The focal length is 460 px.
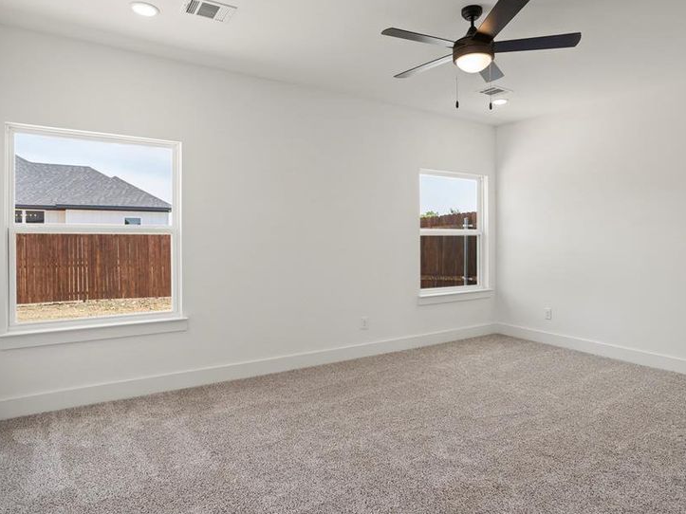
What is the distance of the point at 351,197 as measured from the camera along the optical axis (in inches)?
179

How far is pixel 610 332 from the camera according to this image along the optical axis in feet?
14.9

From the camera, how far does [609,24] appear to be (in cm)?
285

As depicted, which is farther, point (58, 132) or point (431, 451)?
point (58, 132)

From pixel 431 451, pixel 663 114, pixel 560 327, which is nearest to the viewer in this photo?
pixel 431 451

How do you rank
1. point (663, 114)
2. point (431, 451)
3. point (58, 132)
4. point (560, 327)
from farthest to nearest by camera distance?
point (560, 327) → point (663, 114) → point (58, 132) → point (431, 451)

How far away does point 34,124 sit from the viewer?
320 cm

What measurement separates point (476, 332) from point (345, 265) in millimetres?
2033

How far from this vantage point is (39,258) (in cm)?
335

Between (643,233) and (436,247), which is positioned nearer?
(643,233)

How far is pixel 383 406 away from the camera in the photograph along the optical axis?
130 inches

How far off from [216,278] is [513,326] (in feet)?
11.7

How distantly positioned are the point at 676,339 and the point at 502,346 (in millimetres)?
1601

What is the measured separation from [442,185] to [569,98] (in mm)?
1606

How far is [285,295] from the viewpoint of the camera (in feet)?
13.7

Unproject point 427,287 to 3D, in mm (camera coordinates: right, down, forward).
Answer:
(976, 353, 5267)

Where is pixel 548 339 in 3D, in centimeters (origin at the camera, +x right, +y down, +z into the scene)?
(232, 92, 510)

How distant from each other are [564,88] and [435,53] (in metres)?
1.50

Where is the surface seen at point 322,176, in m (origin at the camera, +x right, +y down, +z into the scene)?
(-0.19, -0.76, 4.36)

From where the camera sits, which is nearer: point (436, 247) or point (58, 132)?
point (58, 132)

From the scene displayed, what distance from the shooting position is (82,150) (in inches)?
136

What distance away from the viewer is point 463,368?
165 inches

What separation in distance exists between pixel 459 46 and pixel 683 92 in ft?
8.67
